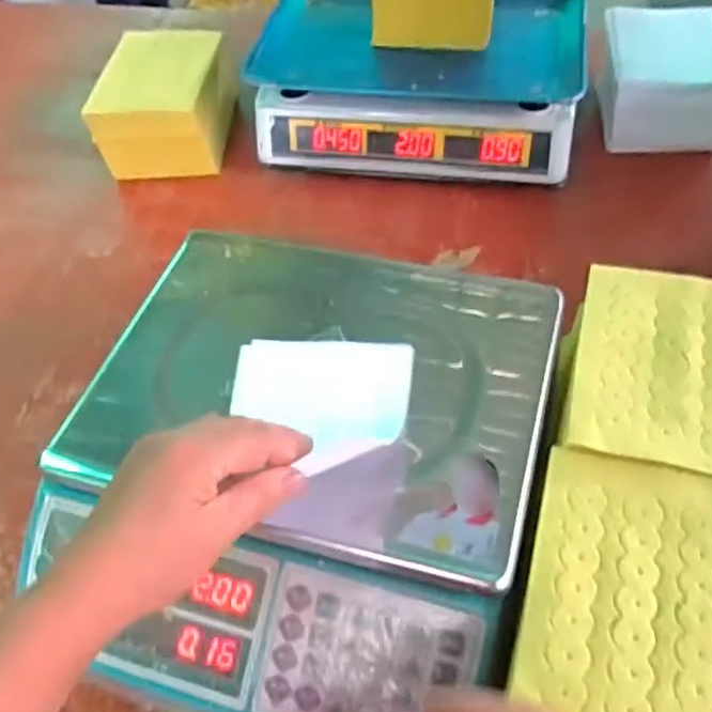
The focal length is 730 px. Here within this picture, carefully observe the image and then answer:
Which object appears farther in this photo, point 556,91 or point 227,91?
point 227,91

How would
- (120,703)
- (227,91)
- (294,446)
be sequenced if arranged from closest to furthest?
1. (294,446)
2. (120,703)
3. (227,91)

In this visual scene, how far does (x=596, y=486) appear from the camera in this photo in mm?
422

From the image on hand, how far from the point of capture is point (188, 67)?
766mm

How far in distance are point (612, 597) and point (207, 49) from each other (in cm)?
68.1

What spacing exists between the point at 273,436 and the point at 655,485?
22.3 centimetres

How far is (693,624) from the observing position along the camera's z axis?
370 millimetres

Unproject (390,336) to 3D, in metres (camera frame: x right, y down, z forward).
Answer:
(0.025, -0.014, 0.511)

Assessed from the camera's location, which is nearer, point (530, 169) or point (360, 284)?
point (360, 284)

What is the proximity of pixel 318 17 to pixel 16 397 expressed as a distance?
19.55 inches

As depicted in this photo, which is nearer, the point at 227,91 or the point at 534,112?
the point at 534,112

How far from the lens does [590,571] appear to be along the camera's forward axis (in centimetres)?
39.3

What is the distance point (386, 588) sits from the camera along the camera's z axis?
1.350 feet

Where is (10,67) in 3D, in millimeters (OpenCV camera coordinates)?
(-488, -407, 1032)

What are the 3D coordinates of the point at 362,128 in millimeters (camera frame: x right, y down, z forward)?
(7, -224, 715)

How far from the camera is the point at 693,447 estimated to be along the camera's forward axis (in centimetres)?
42.8

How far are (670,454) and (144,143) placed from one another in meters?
0.59

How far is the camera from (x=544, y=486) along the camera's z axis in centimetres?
42.7

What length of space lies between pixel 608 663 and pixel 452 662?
0.08 m

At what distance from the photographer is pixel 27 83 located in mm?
1022

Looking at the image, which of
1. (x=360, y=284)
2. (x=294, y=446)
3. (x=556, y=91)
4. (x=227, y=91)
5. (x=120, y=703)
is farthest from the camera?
(x=227, y=91)

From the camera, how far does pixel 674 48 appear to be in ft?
2.42

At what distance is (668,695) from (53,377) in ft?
1.71
